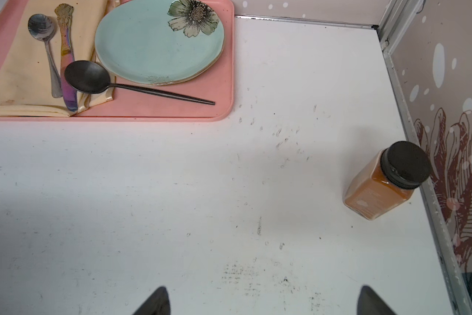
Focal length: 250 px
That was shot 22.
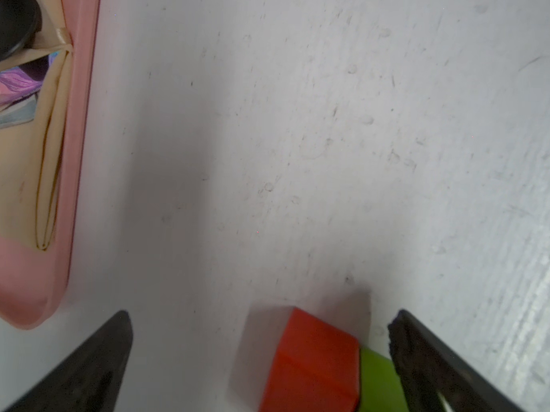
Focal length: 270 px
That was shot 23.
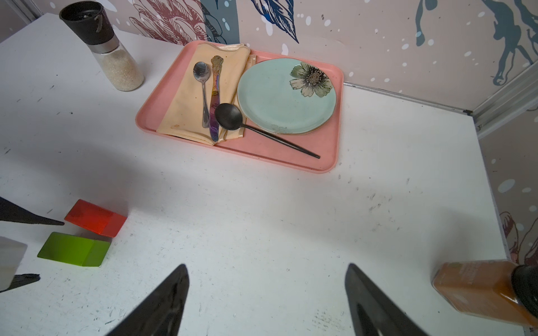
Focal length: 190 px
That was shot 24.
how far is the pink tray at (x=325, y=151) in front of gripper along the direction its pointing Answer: Projected onto the approach axis, the distance from the fingertips to the pink tray at (x=325, y=151) comes to 10in.
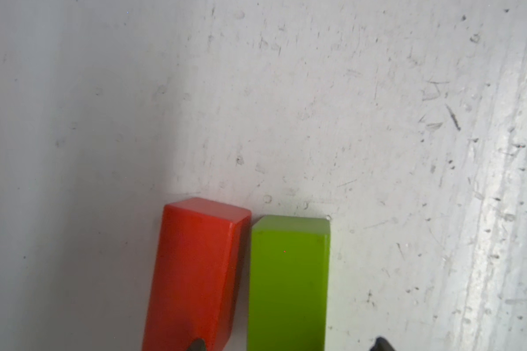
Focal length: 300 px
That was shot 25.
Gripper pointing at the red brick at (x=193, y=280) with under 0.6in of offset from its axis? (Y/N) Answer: N
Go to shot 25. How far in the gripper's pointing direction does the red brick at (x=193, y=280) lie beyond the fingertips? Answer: The axial distance from the jaws to the red brick at (x=193, y=280) is 1in.
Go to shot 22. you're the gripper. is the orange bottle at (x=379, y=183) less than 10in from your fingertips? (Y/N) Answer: Y
